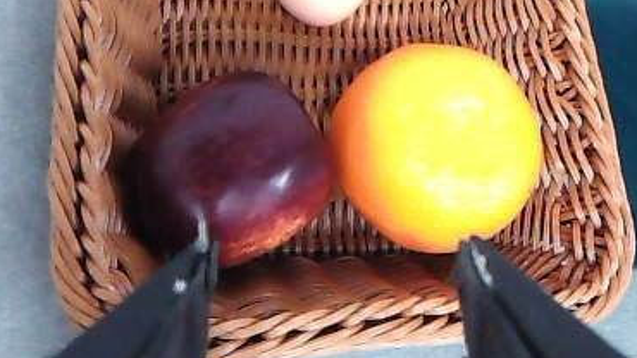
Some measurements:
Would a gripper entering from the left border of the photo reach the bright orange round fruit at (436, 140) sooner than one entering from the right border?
no
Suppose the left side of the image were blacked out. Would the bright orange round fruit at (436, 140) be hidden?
no
